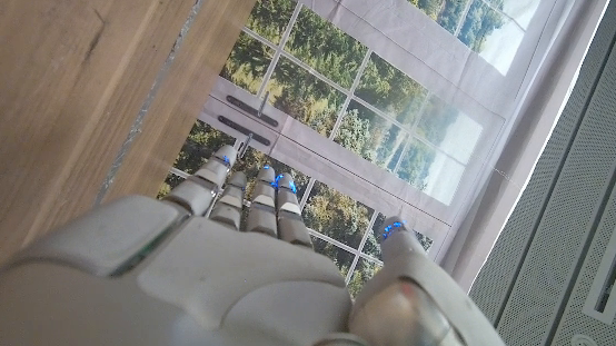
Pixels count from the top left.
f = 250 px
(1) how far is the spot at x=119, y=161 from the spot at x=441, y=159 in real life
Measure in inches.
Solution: That's roughly 27.9 in.
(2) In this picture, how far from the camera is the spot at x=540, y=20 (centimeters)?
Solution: It's 71.4 cm away.
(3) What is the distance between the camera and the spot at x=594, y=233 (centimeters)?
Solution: Around 103.7 cm.
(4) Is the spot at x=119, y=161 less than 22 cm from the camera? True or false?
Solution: False
